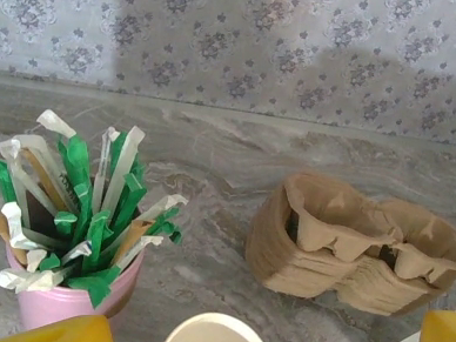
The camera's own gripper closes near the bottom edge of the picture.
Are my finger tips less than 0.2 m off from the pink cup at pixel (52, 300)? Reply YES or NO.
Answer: NO
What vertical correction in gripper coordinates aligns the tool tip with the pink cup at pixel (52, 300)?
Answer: down: 0.167 m
